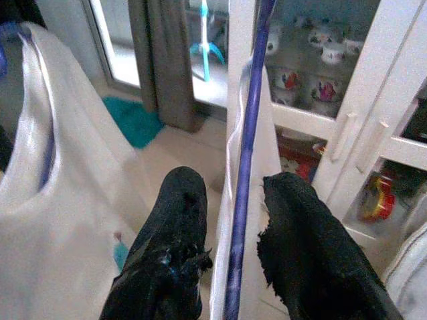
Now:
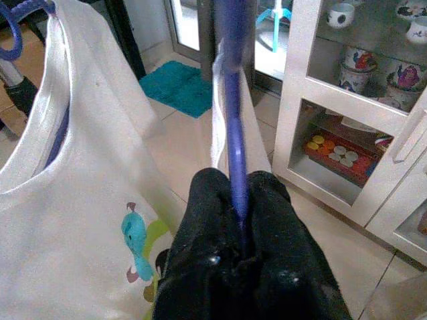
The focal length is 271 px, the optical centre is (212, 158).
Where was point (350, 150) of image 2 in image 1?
[291, 159]
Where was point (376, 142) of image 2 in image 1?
[313, 148]
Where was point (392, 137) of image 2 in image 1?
[326, 141]
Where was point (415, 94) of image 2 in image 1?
[335, 104]
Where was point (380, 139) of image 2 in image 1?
[316, 144]
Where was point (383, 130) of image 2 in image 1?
[317, 135]
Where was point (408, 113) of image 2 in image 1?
[335, 118]
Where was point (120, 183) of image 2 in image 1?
[101, 208]
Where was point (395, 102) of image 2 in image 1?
[322, 112]
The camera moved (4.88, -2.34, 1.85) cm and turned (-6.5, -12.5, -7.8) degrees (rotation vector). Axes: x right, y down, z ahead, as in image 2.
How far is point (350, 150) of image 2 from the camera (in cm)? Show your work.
In image 1: (291, 159)
Lens distortion: small
Without the rotation = (291, 159) rotated by (6.5, 12.5, 7.8) degrees = (362, 143)
Shift in x = 362 - 350 = 12 px
Pixels from centre = 362 - 212 = 150 px
Depth = (focal length * move right - pixels from centre * move ahead) / shift = (271 * 4.88 - 150 * 1.85) / 12 = (1322.48 - 277.5) / 12 = 1044.98 / 12 = 87.1 cm
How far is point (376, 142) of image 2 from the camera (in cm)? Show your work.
In image 1: (313, 148)
Lens distortion: small
Without the rotation = (313, 148) rotated by (6.5, 12.5, 7.8) degrees = (391, 134)
Shift in x = 391 - 376 = 15 px
Pixels from centre = 391 - 212 = 179 px
Depth = (focal length * move right - pixels from centre * move ahead) / shift = (271 * 4.88 - 179 * 1.85) / 15 = (1322.48 - 331.15) / 15 = 991.33 / 15 = 66.1 cm
